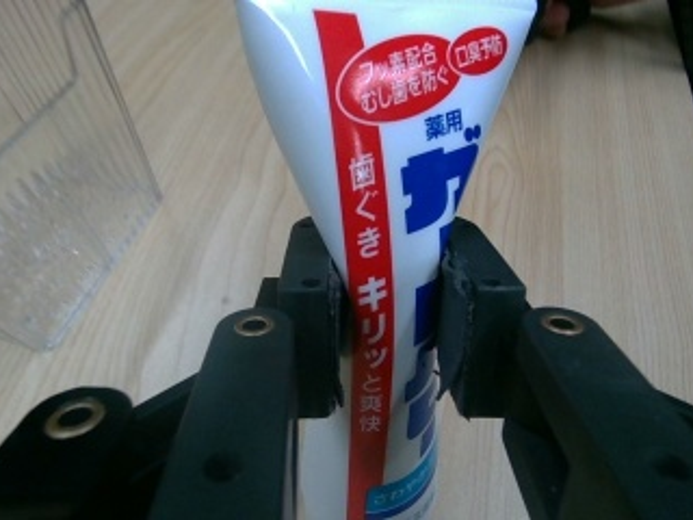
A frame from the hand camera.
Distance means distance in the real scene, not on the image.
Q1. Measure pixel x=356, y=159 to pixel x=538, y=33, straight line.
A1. ~0.321 m

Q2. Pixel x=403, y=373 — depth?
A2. ~0.098 m

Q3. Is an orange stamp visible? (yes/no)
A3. No

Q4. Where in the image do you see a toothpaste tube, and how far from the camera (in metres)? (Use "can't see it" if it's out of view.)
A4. x=388, y=139, 0.079 m

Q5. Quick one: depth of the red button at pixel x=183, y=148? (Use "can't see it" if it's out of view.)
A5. can't see it

